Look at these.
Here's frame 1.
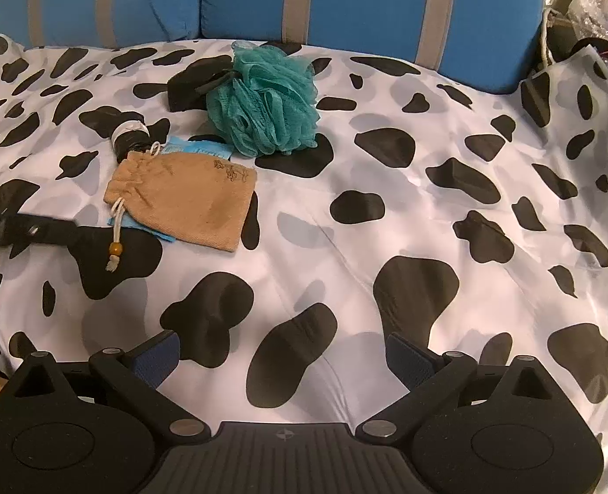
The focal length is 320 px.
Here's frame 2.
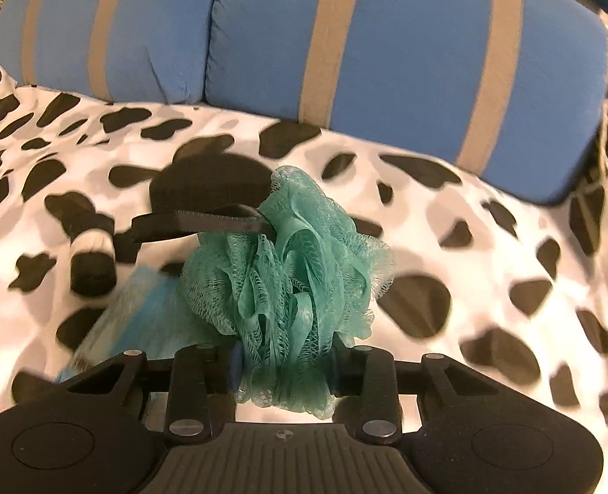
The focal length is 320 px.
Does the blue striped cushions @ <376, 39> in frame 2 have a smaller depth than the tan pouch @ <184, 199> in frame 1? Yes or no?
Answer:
no
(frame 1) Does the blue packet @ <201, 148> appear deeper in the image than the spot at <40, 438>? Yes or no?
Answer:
yes
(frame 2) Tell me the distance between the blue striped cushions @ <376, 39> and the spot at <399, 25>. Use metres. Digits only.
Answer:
0.036
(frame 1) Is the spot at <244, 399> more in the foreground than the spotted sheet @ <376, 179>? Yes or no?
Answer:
yes
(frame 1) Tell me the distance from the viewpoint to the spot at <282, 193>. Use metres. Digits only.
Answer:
0.304
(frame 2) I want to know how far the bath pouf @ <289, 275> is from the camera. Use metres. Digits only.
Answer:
0.106
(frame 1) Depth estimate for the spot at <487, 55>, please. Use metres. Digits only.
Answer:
0.409
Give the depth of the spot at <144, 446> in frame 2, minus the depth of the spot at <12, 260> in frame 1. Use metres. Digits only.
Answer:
-0.190
